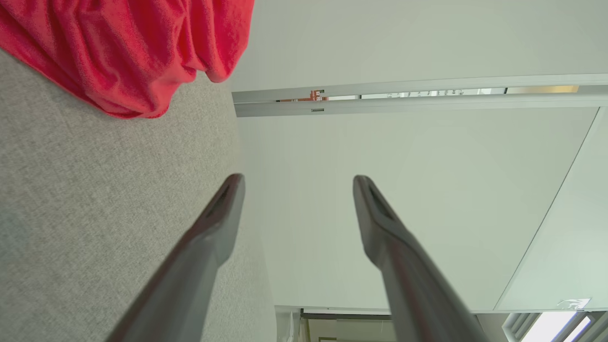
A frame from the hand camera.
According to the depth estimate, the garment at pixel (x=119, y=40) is 11.5 cm from the camera.
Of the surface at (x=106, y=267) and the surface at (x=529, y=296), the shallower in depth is the surface at (x=106, y=267).
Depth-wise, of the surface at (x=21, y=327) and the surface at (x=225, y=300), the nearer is the surface at (x=21, y=327).
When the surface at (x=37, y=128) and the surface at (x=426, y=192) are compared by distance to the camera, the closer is the surface at (x=37, y=128).
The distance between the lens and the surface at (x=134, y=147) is 18.1 cm.
